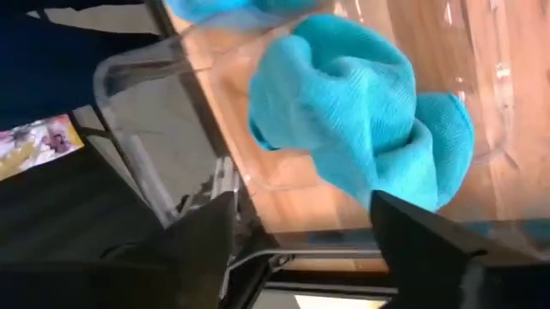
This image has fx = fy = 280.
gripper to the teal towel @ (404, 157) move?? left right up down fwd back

Right by 52mm, up by 6mm, forward by 34mm.

